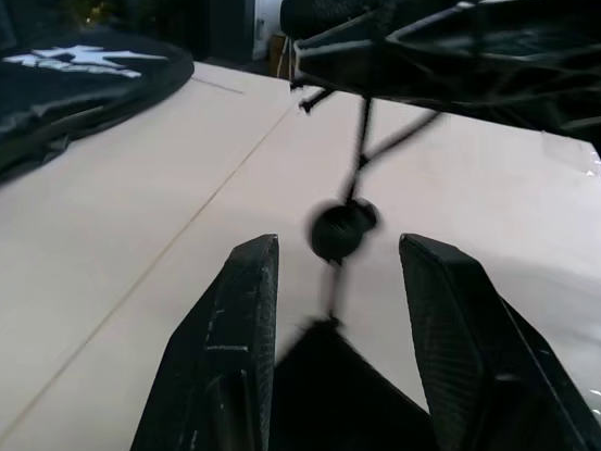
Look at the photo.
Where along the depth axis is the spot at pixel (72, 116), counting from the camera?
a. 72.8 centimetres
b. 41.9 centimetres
b.
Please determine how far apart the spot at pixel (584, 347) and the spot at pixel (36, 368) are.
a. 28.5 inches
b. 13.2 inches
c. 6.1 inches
b.
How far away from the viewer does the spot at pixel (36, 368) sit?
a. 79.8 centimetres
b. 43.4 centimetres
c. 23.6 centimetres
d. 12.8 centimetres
c.
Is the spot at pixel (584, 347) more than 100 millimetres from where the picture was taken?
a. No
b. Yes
b.
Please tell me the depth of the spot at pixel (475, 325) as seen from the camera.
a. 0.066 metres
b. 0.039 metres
a.
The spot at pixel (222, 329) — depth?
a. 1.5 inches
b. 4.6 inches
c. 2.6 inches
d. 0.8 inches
c.
